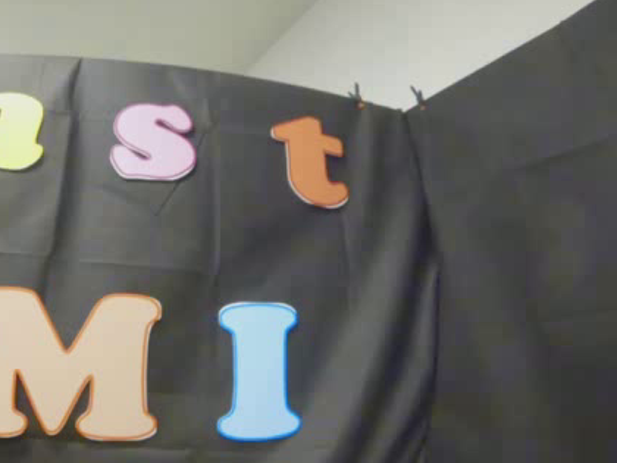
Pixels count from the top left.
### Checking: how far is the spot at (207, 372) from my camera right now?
83.3 cm

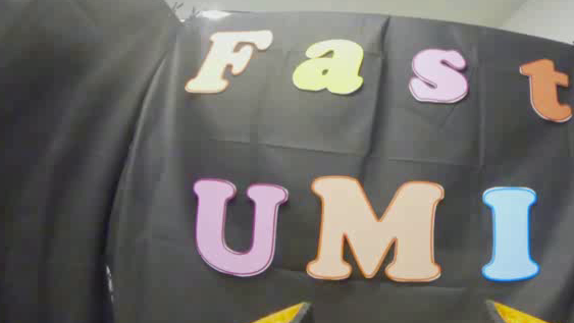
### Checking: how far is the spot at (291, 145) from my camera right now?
97.7 cm

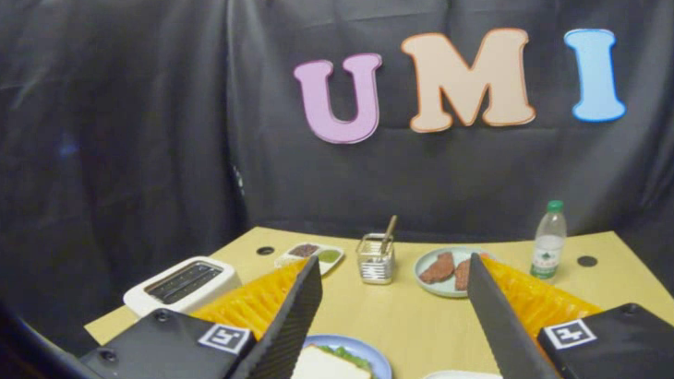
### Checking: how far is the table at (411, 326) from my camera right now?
50.1 cm

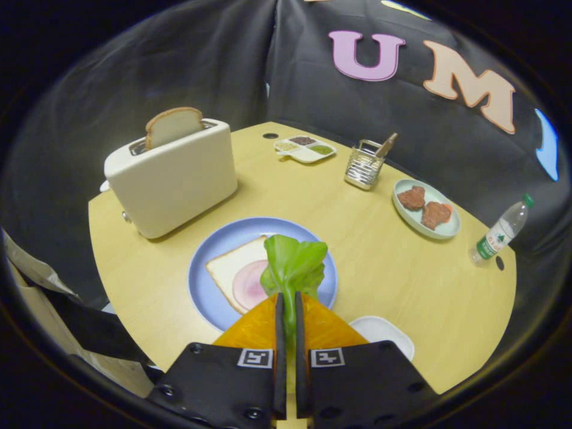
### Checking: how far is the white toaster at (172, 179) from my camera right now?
25.8 cm

